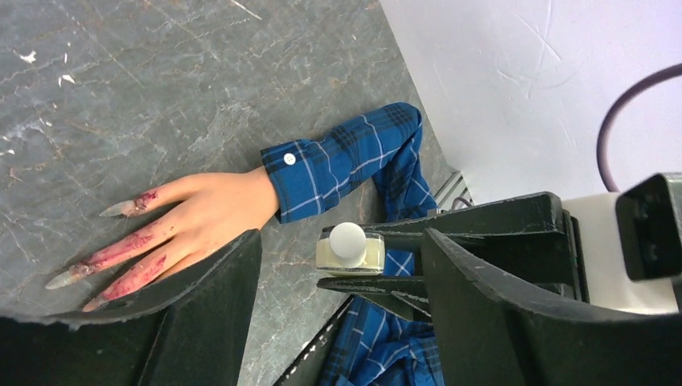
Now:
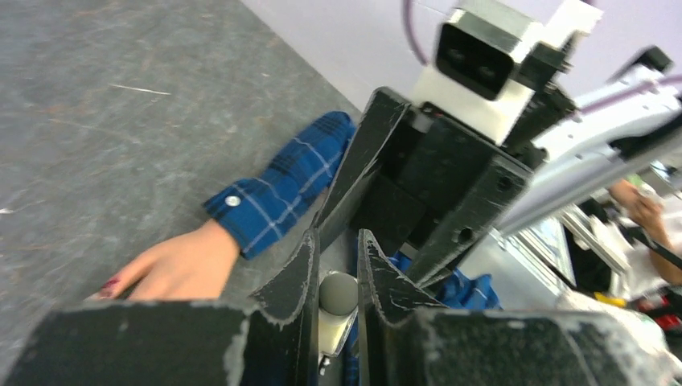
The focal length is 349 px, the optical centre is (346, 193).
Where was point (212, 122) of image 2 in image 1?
[290, 66]
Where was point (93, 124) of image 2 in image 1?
[181, 20]
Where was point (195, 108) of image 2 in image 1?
[280, 44]
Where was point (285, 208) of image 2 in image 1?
[334, 186]
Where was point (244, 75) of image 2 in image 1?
[335, 30]
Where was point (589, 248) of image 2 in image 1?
hidden
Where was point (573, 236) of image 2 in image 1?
hidden
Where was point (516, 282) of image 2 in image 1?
hidden
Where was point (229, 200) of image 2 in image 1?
[286, 157]
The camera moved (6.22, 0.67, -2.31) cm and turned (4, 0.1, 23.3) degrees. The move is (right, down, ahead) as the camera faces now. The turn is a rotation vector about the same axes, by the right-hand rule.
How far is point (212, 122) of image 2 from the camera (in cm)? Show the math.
In image 1: (290, 66)
Lens distortion: small
Without the rotation = (290, 66) rotated by (-4, -0.1, -23.3) degrees = (251, 124)
Parallax in x = 251 - 212 = 39 px
Pixels from centre = 251 - 346 = -95 px
Depth = (focal length * move right - pixels from centre * move ahead) / parallax = (349 * 6.22 - (-95) * (-2.31)) / 39 = (2170.78 - 219.45) / 39 = 1951.33 / 39 = 50.0 cm
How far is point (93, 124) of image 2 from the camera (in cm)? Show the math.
In image 1: (181, 20)
Lens distortion: small
Without the rotation = (181, 20) rotated by (-4, -0.1, -23.3) degrees = (135, 125)
Parallax in x = 135 - 93 = 42 px
Pixels from centre = 135 - 346 = -211 px
Depth = (focal length * move right - pixels from centre * move ahead) / parallax = (349 * 6.22 - (-211) * (-2.31)) / 42 = (2170.78 - 487.41) / 42 = 1683.37 / 42 = 40.1 cm
